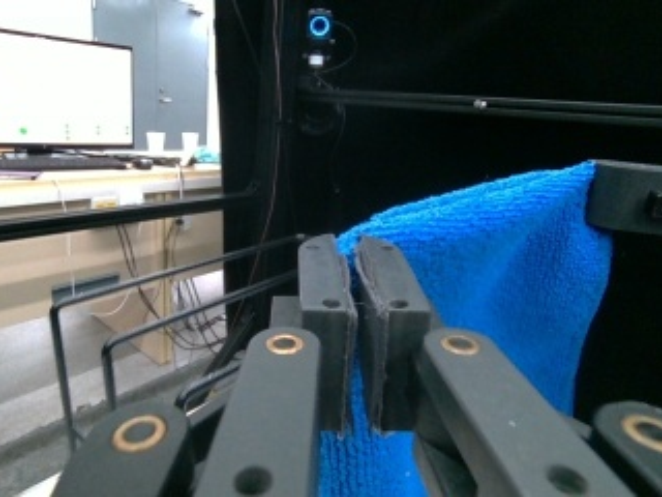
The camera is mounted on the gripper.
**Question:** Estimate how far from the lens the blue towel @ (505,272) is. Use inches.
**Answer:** 7 in from the camera.

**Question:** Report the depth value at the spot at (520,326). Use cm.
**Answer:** 19 cm from the camera.

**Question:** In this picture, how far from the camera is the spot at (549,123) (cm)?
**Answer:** Roughly 105 cm.

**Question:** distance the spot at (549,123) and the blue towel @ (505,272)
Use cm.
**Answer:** My estimate is 101 cm.

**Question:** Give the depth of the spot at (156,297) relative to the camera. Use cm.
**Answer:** Roughly 158 cm.

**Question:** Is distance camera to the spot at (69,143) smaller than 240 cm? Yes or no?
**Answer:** Yes

